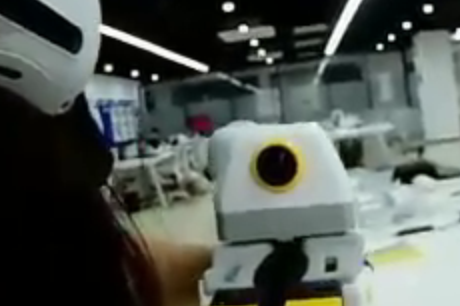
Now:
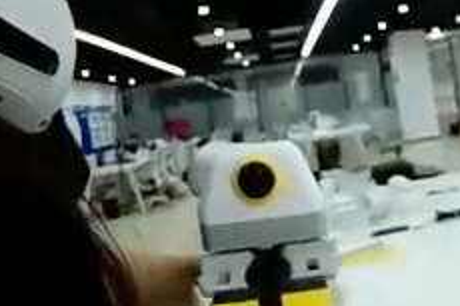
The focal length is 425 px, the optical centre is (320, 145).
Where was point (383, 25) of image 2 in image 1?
[407, 24]
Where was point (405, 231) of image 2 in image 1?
[428, 230]
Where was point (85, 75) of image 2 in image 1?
[108, 69]
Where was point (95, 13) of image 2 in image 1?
[119, 8]
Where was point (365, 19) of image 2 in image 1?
[389, 18]
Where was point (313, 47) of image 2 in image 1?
[337, 45]
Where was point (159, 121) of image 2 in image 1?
[181, 116]
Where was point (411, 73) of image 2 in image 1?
[434, 73]
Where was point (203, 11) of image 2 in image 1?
[227, 7]
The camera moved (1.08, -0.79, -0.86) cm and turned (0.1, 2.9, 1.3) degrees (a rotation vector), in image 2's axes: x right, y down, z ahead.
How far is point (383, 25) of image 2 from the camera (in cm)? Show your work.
Same point in image 1: (407, 24)
Lens distortion: too large to triangulate
Estimated depth ≈ 559.6 cm
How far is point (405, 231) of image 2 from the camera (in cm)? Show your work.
Same point in image 1: (428, 230)
Lens distortion: small
Corrected for the turn = (428, 230) rotated by (-0.1, -2.9, -1.3) degrees = (407, 228)
Shift in y = 228 - 231 = -3 px, too small to triangulate
Estimated depth ≈ 123.3 cm
